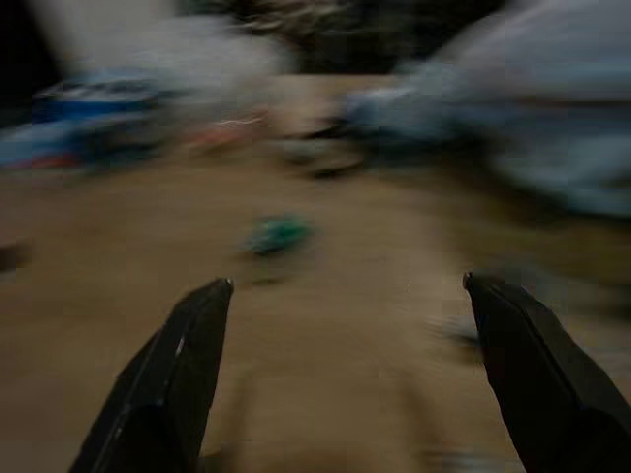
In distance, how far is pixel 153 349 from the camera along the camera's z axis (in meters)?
0.073

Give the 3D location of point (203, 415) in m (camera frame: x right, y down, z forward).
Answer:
(-0.025, 0.040, 0.087)

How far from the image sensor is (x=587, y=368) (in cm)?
6.9

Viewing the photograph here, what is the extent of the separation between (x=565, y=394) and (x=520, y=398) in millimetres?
15

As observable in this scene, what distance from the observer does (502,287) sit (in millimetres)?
93

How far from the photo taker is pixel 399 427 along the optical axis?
6.07 inches

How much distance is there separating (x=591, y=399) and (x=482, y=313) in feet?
0.111

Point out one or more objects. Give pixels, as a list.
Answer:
- small green scrap (278, 236)

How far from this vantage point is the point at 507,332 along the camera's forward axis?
8.4cm

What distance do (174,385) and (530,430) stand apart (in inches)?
2.58

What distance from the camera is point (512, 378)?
0.081 meters

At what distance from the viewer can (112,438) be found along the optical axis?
64 mm

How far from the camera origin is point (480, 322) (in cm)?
9.8

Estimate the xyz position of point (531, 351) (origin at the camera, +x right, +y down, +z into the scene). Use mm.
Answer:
(41, 22, 75)
